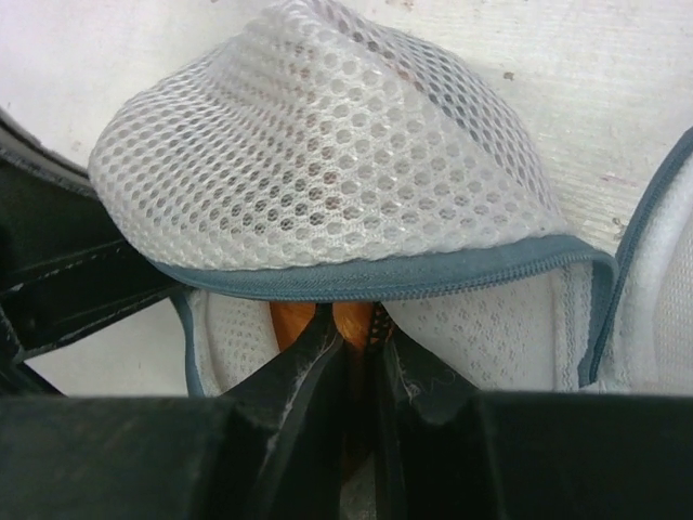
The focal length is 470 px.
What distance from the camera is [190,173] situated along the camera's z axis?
4.54 inches

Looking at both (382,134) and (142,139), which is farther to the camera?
(142,139)

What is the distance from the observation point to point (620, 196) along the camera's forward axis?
15.4cm

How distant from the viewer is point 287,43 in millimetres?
113

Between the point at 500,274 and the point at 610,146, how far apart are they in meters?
0.09

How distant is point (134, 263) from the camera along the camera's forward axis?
0.18 m

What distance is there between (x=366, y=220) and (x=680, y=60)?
132mm

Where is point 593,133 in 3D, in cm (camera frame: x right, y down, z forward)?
(8.7, -4.4, 15.9)

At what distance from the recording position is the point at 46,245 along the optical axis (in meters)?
0.16

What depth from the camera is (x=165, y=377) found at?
24.6cm

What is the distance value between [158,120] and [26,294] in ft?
0.25

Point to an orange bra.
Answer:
[290,322]

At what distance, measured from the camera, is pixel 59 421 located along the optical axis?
0.110 ft

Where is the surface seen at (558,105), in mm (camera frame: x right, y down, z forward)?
(77, -56, 165)

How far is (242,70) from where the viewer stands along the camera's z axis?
12.3 cm

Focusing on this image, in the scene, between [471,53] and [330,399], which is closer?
[330,399]

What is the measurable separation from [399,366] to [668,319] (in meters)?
0.10

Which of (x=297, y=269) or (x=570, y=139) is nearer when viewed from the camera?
(x=297, y=269)
